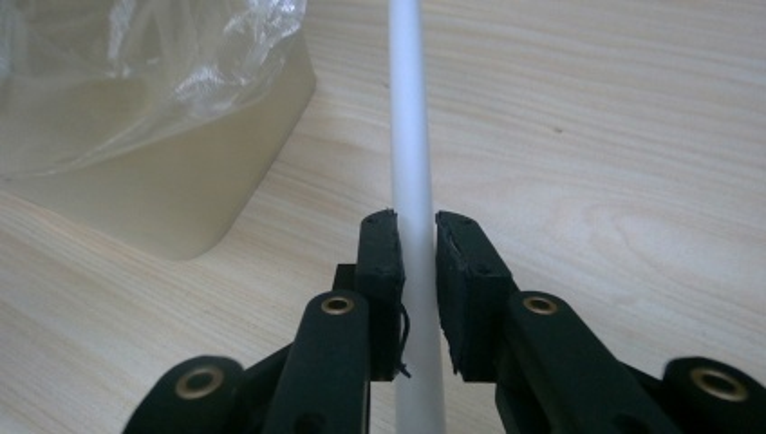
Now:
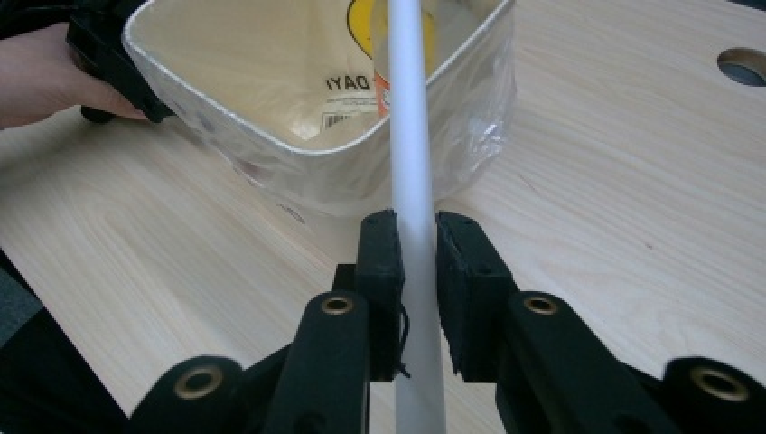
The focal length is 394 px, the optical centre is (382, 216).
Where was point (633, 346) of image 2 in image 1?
[560, 262]
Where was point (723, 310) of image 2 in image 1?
[662, 185]
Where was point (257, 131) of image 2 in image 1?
moved
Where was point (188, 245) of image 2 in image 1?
out of view
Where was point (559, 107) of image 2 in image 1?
out of view
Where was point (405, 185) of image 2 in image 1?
moved
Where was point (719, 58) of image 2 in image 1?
out of view
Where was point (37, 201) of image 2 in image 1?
out of view
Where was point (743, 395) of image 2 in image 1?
on the gripper
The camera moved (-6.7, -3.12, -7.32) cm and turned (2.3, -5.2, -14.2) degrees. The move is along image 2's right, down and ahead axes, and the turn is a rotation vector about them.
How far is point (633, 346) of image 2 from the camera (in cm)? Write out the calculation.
Same point in image 1: (560, 262)
Lens distortion: small
Without the rotation = (560, 262) rotated by (-2.3, 5.2, 14.2) degrees = (586, 330)
Parallax in x = 586 - 633 = -47 px
Pixels from centre = 586 - 382 = 204 px
Depth = (focal length * move right - pixels from centre * move ahead) / parallax = (394 * (-6.7) - 204 * (-7.32)) / (-47) = (-2639.8 - (-1493.28)) / (-47) = -1146.52 / (-47) = 24.4 cm
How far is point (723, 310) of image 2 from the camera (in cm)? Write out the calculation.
Same point in image 1: (662, 185)
Lens distortion: small
Without the rotation = (662, 185) rotated by (-2.3, 5.2, 14.2) degrees = (717, 278)
Parallax in y = 278 - 310 = -32 px
Pixels from centre = 278 - 216 = 62 px
Depth = (focal length * move down - pixels from centre * move ahead) / parallax = (394 * (-3.12) - 62 * (-7.32)) / (-32) = (-1229.28 - (-453.84)) / (-32) = -775.44 / (-32) = 24.2 cm
